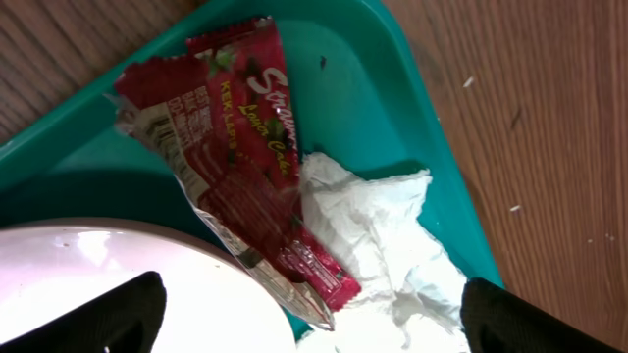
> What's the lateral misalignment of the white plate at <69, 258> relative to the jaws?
Just about 4 in to the left.
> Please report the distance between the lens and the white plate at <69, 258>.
Somewhere near 5 in.
